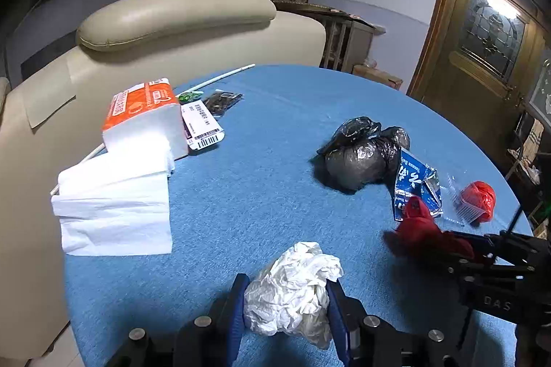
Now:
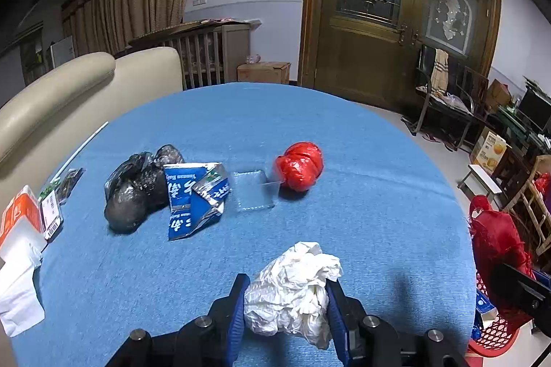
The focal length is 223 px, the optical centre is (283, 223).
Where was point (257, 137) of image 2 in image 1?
[435, 155]
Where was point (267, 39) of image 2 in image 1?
[387, 50]
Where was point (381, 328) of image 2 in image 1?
on the gripper
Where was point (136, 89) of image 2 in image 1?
[285, 47]
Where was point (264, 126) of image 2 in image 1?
[435, 146]
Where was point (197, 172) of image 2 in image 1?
[421, 168]
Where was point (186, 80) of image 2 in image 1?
hidden
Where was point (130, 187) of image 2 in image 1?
[374, 149]
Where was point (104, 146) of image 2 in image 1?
[263, 86]
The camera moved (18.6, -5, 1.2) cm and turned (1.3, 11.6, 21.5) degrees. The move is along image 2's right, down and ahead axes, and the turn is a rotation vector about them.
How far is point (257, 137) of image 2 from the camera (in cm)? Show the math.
Same point in image 1: (435, 155)
Lens distortion: too large to triangulate
Depth ≈ 35.6 cm
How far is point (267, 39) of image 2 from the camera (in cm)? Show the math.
Same point in image 1: (387, 50)
Lens distortion: too large to triangulate
Depth ≈ 179.4 cm
